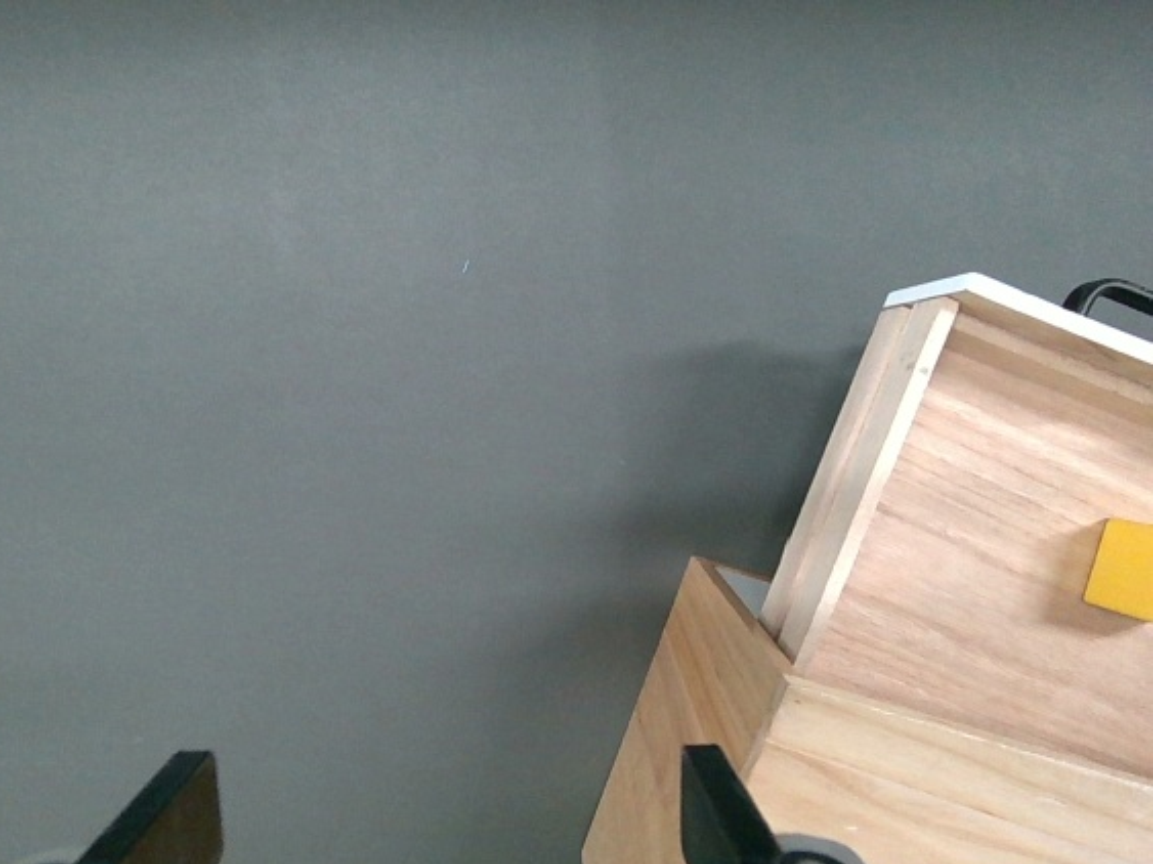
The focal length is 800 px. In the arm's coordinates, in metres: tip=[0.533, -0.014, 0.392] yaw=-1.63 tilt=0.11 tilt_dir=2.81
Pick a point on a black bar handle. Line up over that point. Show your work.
Black bar handle: pixel (1119, 291)
Spot straight below the gripper: (506, 477)
Gap right in the picture ≈ 0.319 m
Gap up in the picture ≈ 0.112 m
Picture right, in the arm's axes = (cos(yaw), sin(yaw)) = (cos(-1.63), sin(-1.63)) = (-0.059, -0.998)
Picture up, in the arm's axes = (-sin(yaw), cos(yaw)) = (0.998, -0.059)
Move = gap right × picture right + gap up × picture up = 0.319 × (-0.059, -0.998) + 0.112 × (0.998, -0.059) = (0.093, -0.325) m
Target = tip + move = (0.533, -0.014) + (0.093, -0.325) = (0.626, -0.339) m
Length of the move = √(0.093² + (-0.325)²) = 0.338 m
Lined up before moving (within 0.02 m)? 0.338 ≥ 0.02, so no
